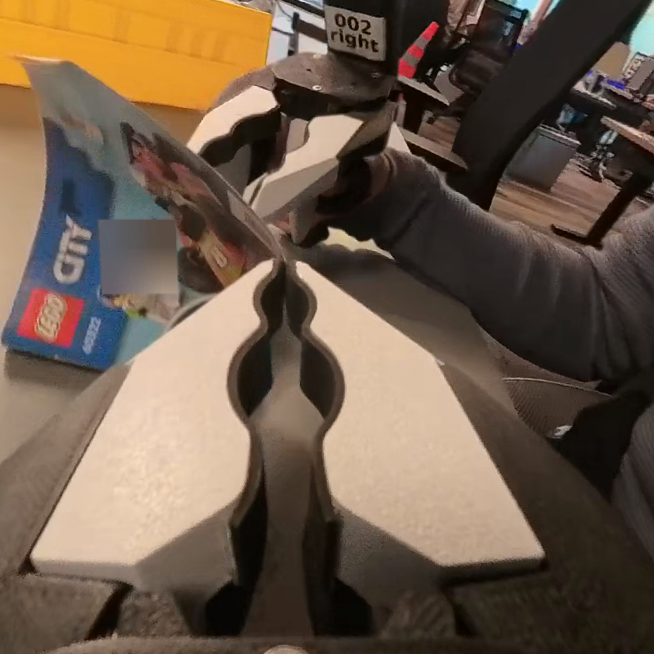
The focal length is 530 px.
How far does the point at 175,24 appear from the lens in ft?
1.440

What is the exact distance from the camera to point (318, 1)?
1755 mm

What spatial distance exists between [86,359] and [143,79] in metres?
0.351

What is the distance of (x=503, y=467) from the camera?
79 millimetres

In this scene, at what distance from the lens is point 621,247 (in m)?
0.421

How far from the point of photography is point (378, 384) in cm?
9.3

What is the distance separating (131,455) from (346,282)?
0.975ft

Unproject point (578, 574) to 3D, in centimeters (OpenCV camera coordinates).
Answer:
(3.0, 2.9, 6.6)

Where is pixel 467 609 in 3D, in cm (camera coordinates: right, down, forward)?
(1.6, 3.2, 6.2)

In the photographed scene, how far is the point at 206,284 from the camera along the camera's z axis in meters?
0.194

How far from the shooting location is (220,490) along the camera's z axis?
2.86 inches

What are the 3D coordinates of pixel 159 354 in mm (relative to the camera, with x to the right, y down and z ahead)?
(-31, 5, 97)

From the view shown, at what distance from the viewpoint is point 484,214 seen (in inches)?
16.26

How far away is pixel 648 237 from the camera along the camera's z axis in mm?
403
